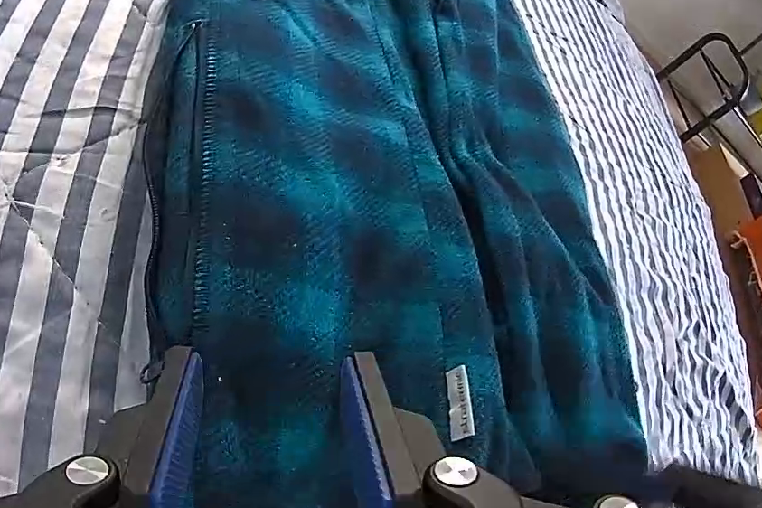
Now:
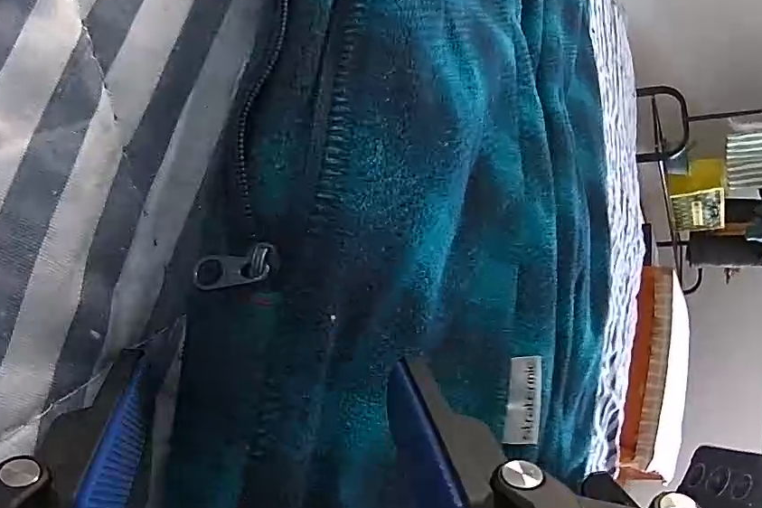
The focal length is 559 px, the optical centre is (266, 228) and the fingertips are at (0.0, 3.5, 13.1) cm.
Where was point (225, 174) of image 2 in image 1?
[151, 315]
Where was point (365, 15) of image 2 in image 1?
[210, 187]
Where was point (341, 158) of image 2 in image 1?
[203, 285]
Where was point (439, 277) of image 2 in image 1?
[331, 333]
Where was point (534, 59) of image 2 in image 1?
[440, 121]
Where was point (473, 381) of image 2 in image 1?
[416, 394]
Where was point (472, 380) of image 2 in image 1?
[415, 393]
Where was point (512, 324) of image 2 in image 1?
[442, 347]
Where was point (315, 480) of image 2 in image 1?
[250, 485]
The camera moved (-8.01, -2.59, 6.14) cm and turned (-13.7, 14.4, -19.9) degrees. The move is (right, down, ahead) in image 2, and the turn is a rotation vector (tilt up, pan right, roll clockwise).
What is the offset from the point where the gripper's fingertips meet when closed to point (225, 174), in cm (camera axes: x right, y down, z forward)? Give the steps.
Match in image 1: (151, 315)
Lens distortion: small
Without the rotation = (151, 315) rotated by (13.7, -14.4, 19.9) degrees = (-6, 110)
Disparity in x = -6 − 225 = -231 px
Pixels from centre = -6 − 266 = -272 px
Depth = (focal length × move right − pixels from centre × move ahead) / disparity = (559 × (-8.01) − (-272) × 6.14) / (-231) = (-4477.59 − (-1670.08)) / (-231) = -2807.51 / (-231) = 12.2 cm
Right of the camera = (x − centre x) × depth / focal length = (225 − 266) × 12.2 / 559 = -0.9 cm
Down from the camera = (y − centre y) × depth / focal length = (174 − 228) × 12.2 / 559 = -1.2 cm
From the fingertips = (right, down, depth) − fingertips = (-0.9, -1.2, 12.2) − (0.0, 3.5, 13.1) = (-0.9, -4.7, -0.9) cm
Would the fingertips close on that exact spot? no
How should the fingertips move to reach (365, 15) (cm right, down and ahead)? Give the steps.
Match in image 1: (210, 187)
Lens distortion: small
Without the rotation = (210, 187) rotated by (13.7, -14.4, 19.9) degrees = (101, -2)
Disparity in x = 101 − 365 = -264 px
Pixels from centre = 101 − 266 = -165 px
Depth = (focal length × move right − pixels from centre × move ahead) / disparity = (559 × (-8.01) − (-165) × 6.14) / (-264) = (-4477.59 − (-1013.1)) / (-264) = -3464.49 / (-264) = 13.1 cm
Right of the camera ≈ 2.5 cm
Down from the camera ≈ -5.3 cm
From the fingertips = (right, down, depth) − fingertips = (2.5, -5.3, 13.1) − (0.0, 3.5, 13.1) = (2.5, -8.8, 0.0) cm
Would the fingertips close on that exact spot? no
